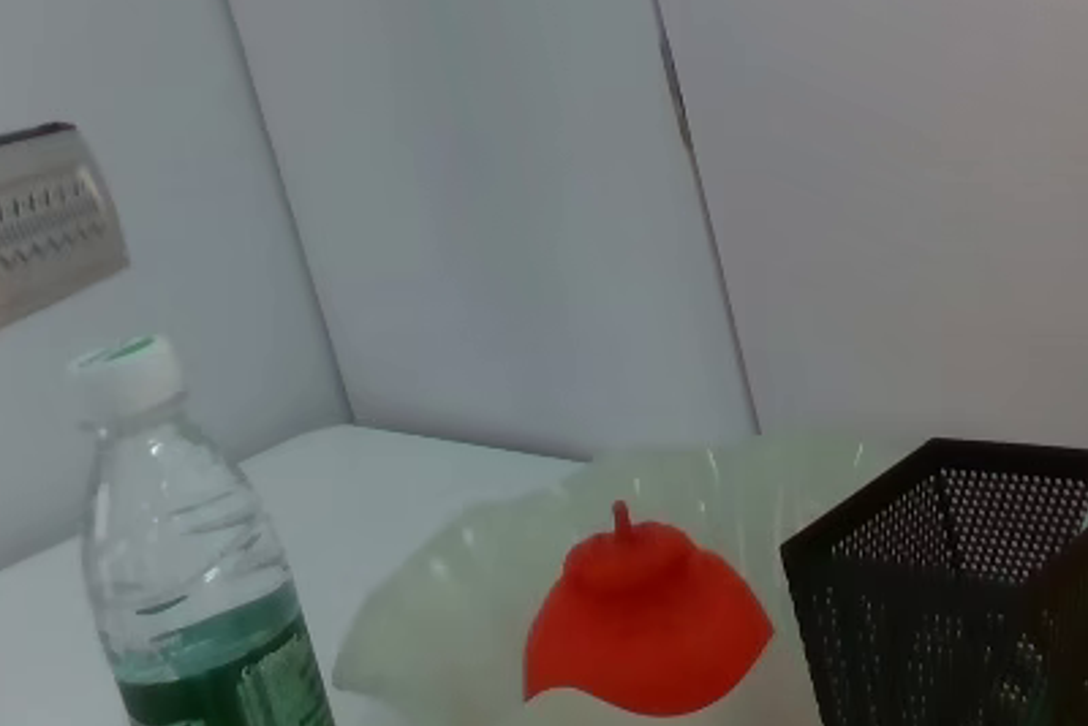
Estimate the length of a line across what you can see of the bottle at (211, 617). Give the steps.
Actual size ≈ 5.8 cm
Opposite edges: (106, 652), (294, 590)
Apparent size = √((294 - 106)² + (652 - 590)²) = 198 px
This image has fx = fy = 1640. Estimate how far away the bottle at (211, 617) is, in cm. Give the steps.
Distance = focal length × actual size / apparent size = 1640 × 5.8 / 198 = 48.0 cm
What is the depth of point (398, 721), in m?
0.615
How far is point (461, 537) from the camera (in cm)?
63.1
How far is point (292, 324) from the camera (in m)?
1.045
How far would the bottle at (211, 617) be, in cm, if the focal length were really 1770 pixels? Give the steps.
Distance = focal length × actual size / apparent size = 1770 × 5.8 / 198 = 51.8 cm
